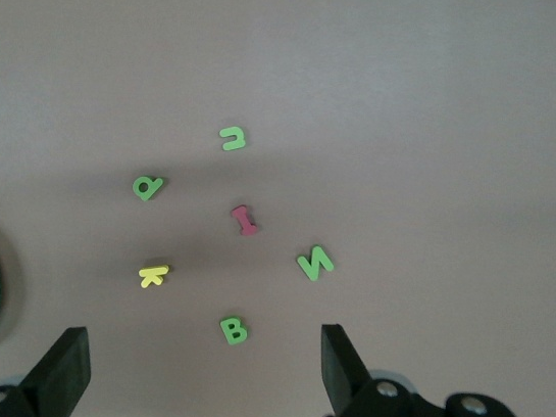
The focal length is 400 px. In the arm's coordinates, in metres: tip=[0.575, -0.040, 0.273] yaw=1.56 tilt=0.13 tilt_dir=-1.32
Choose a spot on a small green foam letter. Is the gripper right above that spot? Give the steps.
Small green foam letter: at (235, 331)
Where the gripper would land: (249, 205)
Gap right in the image ≈ -0.016 m
Gap up in the image ≈ -0.146 m
Image right, in the arm's axes = (cos(yaw), sin(yaw)) = (cos(1.56), sin(1.56)) = (0.011, 1.000)
Image up, in the arm's axes = (-sin(yaw), cos(yaw)) = (-1.000, 0.011)
Move = gap right · image right + gap up · image up = -0.016 · (0.011, 1.000) + (-0.146) · (-1.000, 0.011) = (0.146, -0.018) m
New position = tip + move = (0.575, -0.040) + (0.146, -0.018) = (0.721, -0.058) m
Distance to move = √(0.146² + (-0.018)²) = 0.147 m
Lined up (within 0.02 m)? 0.147 ≥ 0.02, so no
